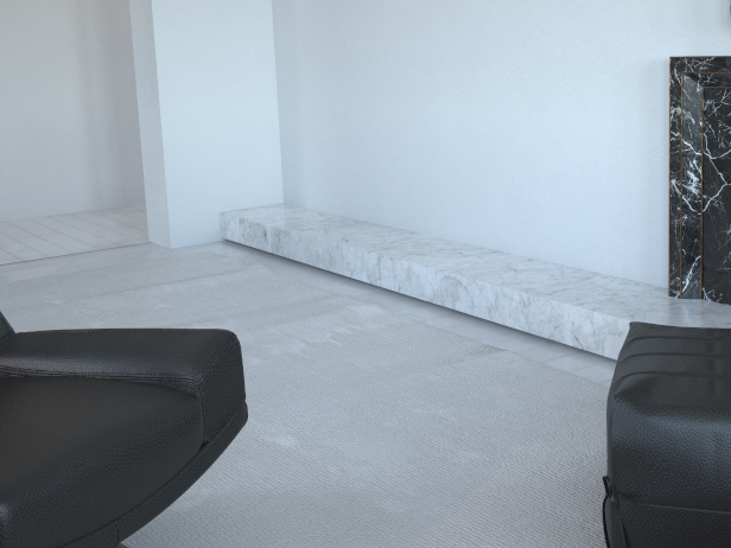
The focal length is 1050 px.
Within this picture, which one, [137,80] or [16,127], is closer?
[137,80]

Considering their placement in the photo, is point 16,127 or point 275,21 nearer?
point 275,21

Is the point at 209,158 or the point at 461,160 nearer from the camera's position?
the point at 461,160

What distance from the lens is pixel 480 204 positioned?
4.26 meters

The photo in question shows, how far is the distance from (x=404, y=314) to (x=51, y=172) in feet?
11.5

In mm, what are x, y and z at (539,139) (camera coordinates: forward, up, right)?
(3900, 504, 650)

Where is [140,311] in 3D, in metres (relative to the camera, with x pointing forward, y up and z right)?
(4.12, -0.14, -0.87)

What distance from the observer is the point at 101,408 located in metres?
1.96

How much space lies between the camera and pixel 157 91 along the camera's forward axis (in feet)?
17.1

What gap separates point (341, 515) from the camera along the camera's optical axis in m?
2.30

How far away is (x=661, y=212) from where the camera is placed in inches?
136

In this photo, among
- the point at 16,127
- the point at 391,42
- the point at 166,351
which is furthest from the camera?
the point at 16,127

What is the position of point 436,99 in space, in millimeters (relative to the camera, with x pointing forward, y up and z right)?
(4394, 737, 298)

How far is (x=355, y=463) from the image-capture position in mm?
2579

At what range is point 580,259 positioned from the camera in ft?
12.5

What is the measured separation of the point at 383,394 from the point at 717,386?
130 cm

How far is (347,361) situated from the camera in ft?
11.1

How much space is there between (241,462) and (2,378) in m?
0.65

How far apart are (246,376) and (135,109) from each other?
3.96 m

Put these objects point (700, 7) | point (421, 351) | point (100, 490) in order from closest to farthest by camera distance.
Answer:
1. point (100, 490)
2. point (700, 7)
3. point (421, 351)

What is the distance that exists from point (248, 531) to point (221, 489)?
0.79ft

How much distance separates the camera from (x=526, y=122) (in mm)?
3944

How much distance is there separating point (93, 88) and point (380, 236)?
287 cm
